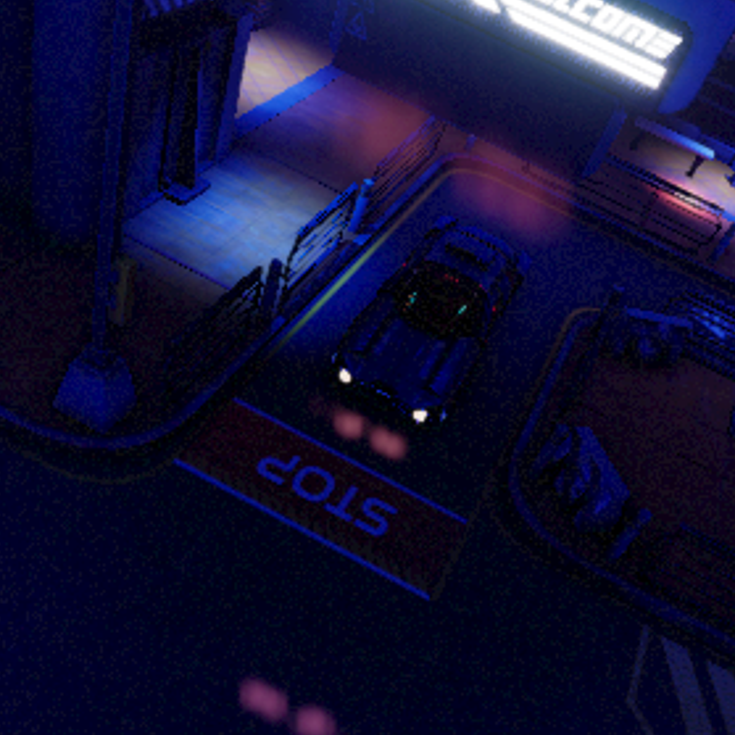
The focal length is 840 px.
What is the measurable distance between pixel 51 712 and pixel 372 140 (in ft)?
54.2

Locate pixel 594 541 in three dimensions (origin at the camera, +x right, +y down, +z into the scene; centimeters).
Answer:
(355, 279, 1307)

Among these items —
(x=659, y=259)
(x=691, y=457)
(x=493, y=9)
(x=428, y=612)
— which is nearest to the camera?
(x=493, y=9)

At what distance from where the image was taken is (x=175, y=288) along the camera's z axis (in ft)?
48.8

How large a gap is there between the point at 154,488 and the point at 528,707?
5848 mm

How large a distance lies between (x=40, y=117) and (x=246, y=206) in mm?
4812

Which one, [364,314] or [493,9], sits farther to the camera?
[364,314]

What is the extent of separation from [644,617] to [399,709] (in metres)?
4.58

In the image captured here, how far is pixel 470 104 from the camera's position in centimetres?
818

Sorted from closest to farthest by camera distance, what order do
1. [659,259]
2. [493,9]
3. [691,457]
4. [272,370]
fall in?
[493,9], [272,370], [691,457], [659,259]

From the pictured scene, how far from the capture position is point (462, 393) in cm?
1404

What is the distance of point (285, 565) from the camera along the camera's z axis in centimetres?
1108

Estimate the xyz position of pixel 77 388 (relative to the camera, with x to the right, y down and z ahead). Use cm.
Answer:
(-397, 37, 1159)

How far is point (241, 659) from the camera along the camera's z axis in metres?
9.69

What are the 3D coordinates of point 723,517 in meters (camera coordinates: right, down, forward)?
(6.13, 2.69, 14.56)

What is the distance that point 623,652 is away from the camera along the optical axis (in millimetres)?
11675

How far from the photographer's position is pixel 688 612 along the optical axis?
40.9ft

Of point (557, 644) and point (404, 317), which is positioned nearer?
point (557, 644)

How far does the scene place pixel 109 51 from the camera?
531 inches

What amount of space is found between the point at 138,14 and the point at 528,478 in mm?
8500

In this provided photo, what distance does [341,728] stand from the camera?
30.7 feet

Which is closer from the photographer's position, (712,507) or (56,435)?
(56,435)

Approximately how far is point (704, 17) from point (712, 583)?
8.04m
